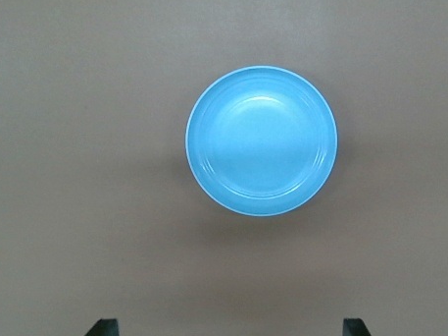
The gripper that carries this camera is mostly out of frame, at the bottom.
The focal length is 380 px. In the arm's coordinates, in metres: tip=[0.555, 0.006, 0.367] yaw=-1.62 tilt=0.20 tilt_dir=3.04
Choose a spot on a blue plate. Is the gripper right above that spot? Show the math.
Blue plate: at (260, 135)
Going straight down, the gripper lands at: (250, 151)
Offset right in the picture: about 0.014 m
Offset up in the picture: about 0.022 m
Picture right, in the arm's axes = (cos(yaw), sin(yaw)) = (cos(-1.62), sin(-1.62)) = (-0.049, -0.999)
Picture up, in the arm's axes = (-sin(yaw), cos(yaw)) = (0.999, -0.049)
Move = offset right * picture right + offset up * picture up = 0.014 * (-0.049, -0.999) + 0.022 * (0.999, -0.049) = (0.021, -0.015) m
Goal = tip + move = (0.555, 0.006) + (0.021, -0.015) = (0.576, -0.009) m
Distance to move = sqrt(0.021^2 + (-0.015)^2) = 0.026 m
Lined up (within 0.02 m)? 0.026 >= 0.02, so no
